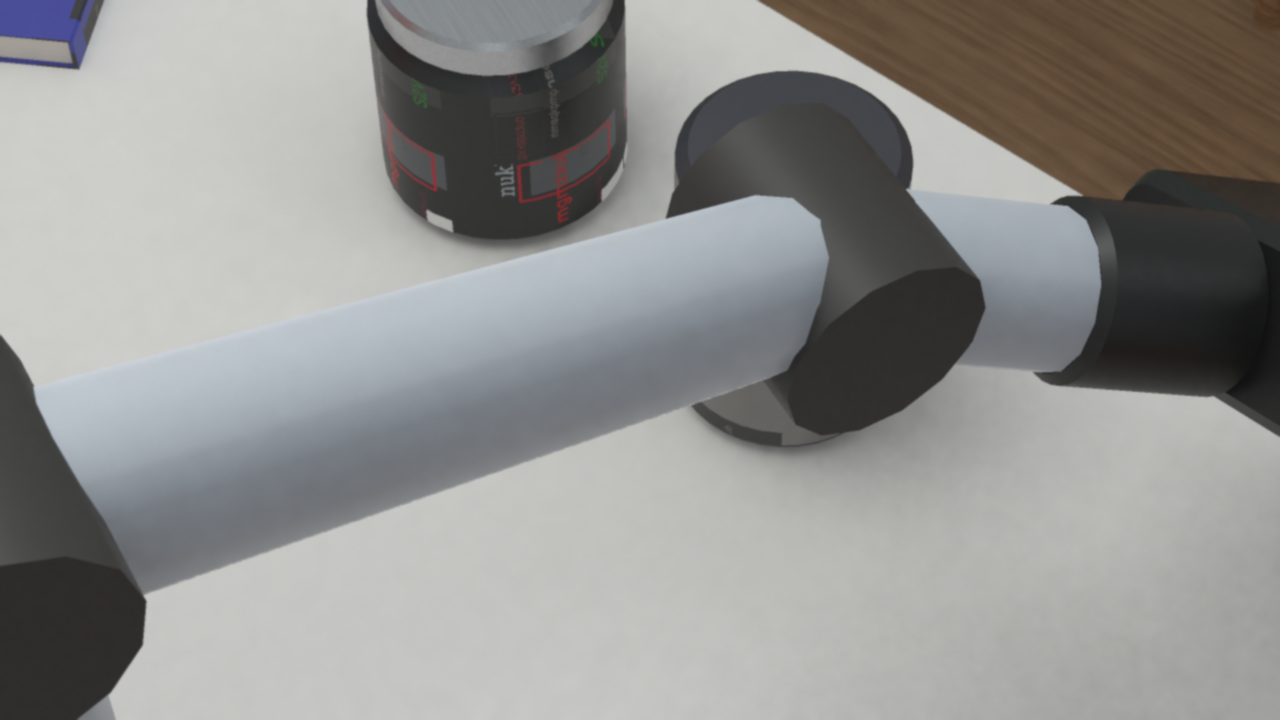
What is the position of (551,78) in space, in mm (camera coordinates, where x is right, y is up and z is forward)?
(-29, 93, 901)

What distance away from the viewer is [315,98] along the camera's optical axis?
3.299 ft

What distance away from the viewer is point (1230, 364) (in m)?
0.729

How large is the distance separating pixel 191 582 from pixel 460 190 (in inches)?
6.53

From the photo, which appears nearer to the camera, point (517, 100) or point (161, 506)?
point (161, 506)

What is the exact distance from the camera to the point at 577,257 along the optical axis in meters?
0.620

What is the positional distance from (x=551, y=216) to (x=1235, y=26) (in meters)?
1.224

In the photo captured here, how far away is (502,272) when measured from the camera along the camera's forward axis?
0.606m

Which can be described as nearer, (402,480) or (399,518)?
(402,480)

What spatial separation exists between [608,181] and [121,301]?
0.575 ft

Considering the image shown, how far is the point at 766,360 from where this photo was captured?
657mm

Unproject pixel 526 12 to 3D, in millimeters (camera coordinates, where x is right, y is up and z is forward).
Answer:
(-37, 114, 894)

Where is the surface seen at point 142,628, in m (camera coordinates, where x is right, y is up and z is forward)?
(-0.091, -0.049, 0.498)

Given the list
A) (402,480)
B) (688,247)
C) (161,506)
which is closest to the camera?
(161,506)

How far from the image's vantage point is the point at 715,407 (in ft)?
2.947

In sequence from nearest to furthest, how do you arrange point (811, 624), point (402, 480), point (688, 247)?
point (402, 480) < point (688, 247) < point (811, 624)

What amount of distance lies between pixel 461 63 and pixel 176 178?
0.474 ft

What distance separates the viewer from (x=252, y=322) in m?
0.941

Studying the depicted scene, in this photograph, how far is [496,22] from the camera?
891 millimetres

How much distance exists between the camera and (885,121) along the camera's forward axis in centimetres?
84.7

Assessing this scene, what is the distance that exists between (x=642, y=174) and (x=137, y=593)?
0.512m

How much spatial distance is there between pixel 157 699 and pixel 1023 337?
308 mm
